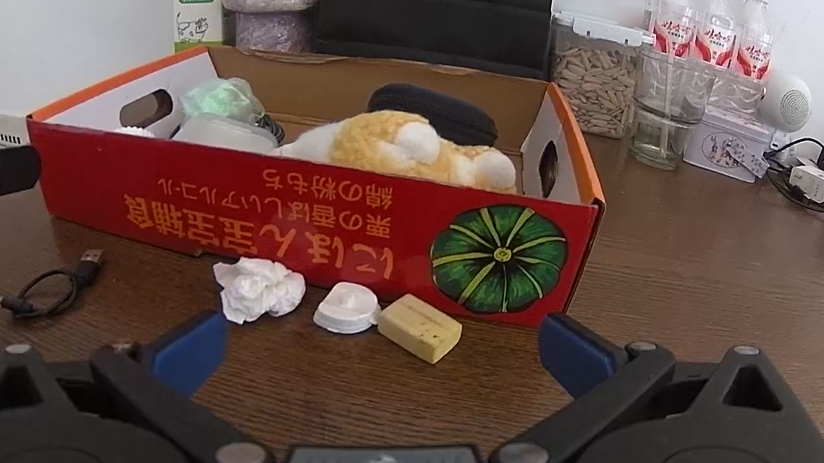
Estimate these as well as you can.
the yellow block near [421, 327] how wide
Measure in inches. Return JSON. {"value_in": 0.9}
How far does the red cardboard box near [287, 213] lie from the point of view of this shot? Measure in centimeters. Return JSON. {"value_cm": 21.0}
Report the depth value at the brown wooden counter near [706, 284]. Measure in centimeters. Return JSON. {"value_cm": 24.9}
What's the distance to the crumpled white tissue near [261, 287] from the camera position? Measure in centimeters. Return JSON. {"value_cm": 20.0}
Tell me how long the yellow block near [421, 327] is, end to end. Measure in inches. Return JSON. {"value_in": 1.3}
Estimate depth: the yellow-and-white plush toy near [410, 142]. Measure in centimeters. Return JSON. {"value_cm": 20.3}
